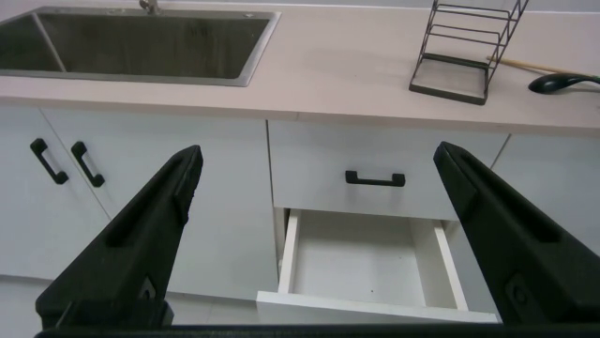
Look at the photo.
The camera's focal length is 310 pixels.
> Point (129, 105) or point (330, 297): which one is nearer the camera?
point (129, 105)
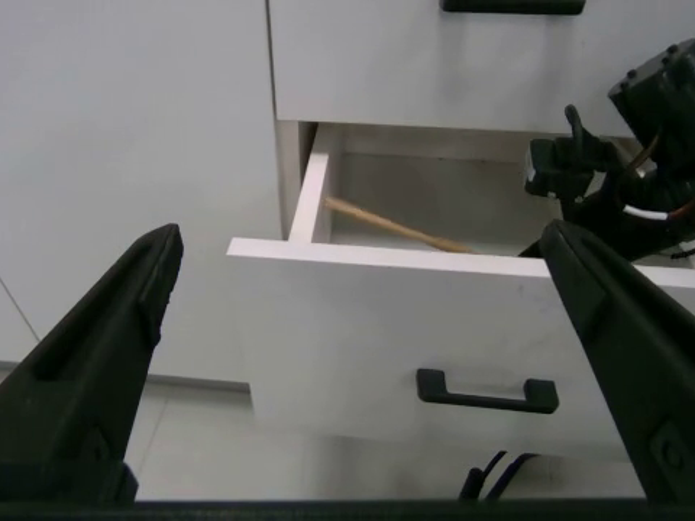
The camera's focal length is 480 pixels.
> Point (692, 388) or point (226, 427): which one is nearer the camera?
point (692, 388)
